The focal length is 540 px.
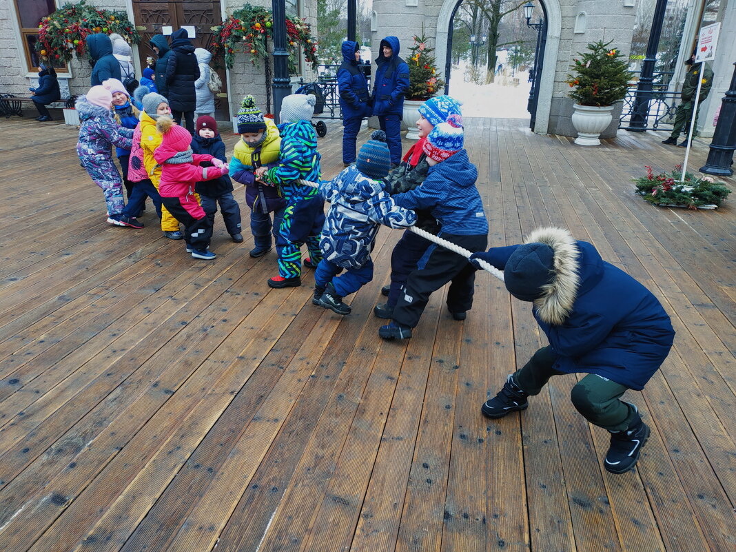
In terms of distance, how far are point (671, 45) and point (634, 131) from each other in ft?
48.4

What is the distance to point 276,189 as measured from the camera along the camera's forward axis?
4441 millimetres

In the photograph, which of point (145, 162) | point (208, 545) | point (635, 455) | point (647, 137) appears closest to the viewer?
point (208, 545)

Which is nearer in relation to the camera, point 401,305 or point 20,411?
point 20,411

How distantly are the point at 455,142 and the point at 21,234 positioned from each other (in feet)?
14.4

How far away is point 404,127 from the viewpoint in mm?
11844

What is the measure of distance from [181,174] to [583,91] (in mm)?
8553

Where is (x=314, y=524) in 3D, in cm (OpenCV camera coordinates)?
(-21, 98, 214)

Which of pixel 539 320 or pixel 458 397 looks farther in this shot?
pixel 458 397

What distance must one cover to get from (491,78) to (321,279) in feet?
81.6

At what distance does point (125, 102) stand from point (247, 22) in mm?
5918

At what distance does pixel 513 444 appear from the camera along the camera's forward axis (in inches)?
103

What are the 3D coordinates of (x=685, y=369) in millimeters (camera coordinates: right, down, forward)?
(1897, 556, 3244)

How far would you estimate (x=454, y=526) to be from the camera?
215cm

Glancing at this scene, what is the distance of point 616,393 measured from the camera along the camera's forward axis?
2.26m

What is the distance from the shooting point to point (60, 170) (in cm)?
788

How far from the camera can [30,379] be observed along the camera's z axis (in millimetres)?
3025

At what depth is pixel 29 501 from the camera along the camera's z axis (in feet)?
7.25

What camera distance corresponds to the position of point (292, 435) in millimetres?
2631

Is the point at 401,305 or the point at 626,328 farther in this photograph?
the point at 401,305

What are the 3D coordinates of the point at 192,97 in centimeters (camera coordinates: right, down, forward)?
(-296, -301, 916)

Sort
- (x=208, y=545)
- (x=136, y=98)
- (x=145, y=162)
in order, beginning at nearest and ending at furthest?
(x=208, y=545), (x=145, y=162), (x=136, y=98)

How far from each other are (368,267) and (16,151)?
827cm
